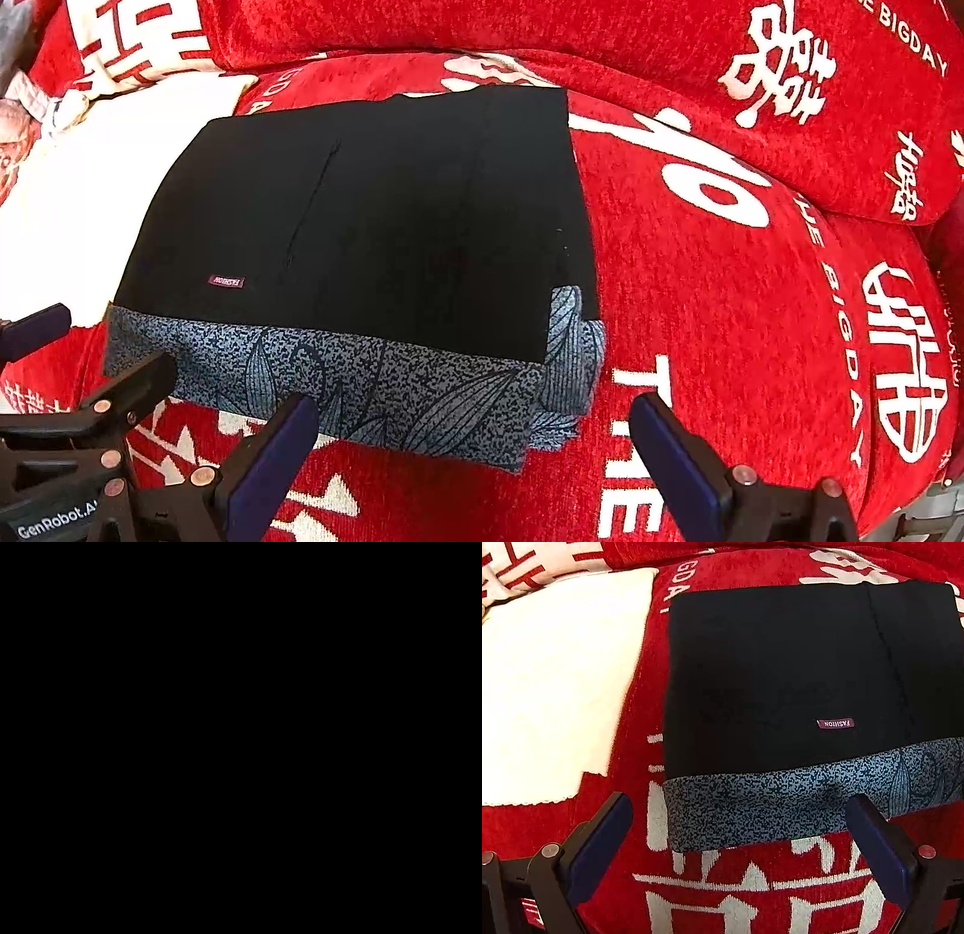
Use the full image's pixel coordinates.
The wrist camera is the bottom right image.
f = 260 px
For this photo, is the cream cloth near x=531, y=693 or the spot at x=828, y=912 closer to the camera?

The spot at x=828, y=912

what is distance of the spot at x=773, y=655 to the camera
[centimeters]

Roughly 15.4 centimetres

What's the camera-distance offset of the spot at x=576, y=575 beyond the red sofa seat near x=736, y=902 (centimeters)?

Roughly 17.2 centimetres

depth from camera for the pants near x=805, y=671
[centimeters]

Roughly 14.8 centimetres

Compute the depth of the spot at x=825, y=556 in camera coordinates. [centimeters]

Roughly 30.2 centimetres

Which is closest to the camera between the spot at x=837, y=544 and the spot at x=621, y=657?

The spot at x=621, y=657

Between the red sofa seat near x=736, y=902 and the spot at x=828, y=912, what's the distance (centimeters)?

Roughly 6.6 centimetres

